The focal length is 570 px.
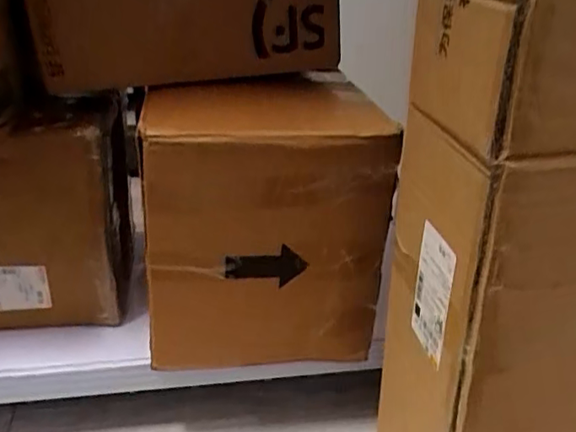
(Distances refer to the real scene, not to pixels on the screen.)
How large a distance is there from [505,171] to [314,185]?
296 mm

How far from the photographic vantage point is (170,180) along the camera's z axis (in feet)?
2.155

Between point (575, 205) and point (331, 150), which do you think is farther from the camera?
point (331, 150)

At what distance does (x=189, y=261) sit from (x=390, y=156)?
0.278m

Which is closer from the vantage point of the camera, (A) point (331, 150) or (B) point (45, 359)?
(A) point (331, 150)

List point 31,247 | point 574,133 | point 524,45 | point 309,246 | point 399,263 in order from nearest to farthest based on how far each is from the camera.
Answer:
point 524,45, point 574,133, point 399,263, point 309,246, point 31,247

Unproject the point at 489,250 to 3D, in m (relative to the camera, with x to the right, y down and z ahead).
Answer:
(0.158, 0.027, 0.449)

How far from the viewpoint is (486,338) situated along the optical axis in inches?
19.27

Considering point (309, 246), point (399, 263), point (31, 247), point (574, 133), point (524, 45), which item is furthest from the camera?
point (31, 247)

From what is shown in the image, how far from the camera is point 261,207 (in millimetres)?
692

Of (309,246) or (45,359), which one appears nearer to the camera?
(309,246)

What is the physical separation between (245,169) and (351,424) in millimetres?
472

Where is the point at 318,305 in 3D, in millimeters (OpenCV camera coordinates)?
(41, 120, 767)

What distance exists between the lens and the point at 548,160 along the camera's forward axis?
43.2cm

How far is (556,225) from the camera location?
0.453 m

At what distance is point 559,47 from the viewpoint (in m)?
0.386

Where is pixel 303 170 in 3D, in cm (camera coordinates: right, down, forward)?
(1.8, -5.3, 66.8)

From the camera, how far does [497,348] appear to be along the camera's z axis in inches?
19.47

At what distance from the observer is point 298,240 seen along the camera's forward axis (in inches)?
28.08

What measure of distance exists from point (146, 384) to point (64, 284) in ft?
0.608

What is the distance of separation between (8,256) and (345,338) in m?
0.478

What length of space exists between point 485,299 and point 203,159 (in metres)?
0.340

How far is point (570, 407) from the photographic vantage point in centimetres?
52.8
